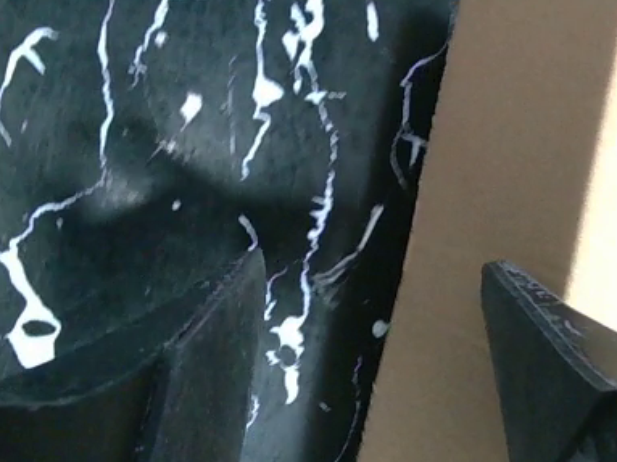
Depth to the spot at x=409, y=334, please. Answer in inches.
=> 6.9in.
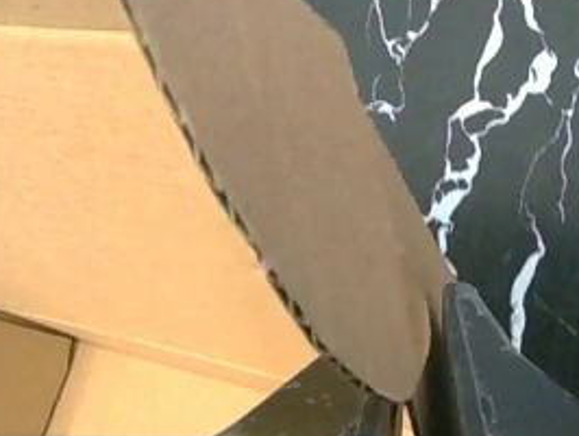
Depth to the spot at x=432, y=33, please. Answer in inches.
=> 15.6in.
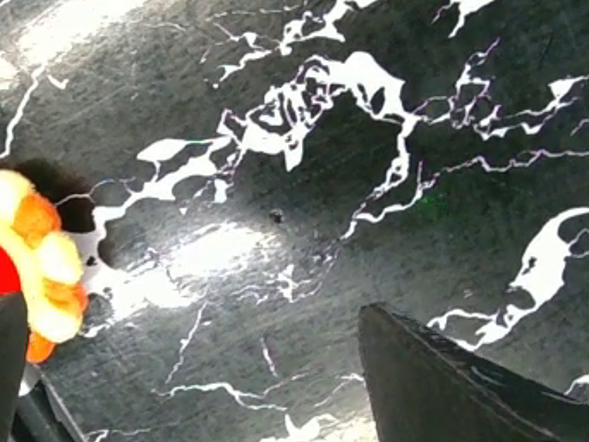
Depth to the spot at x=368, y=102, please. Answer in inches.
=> 8.3in.
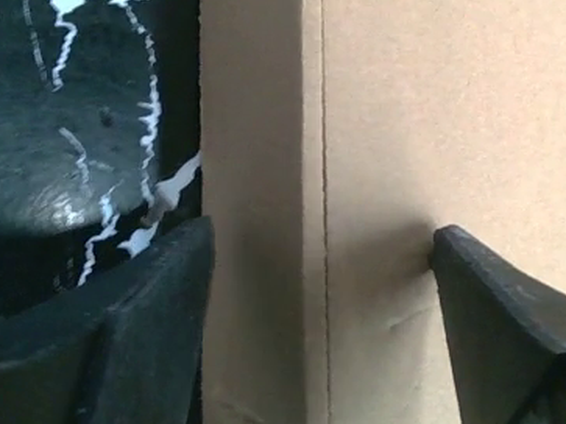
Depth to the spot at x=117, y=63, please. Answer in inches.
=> 6.7in.
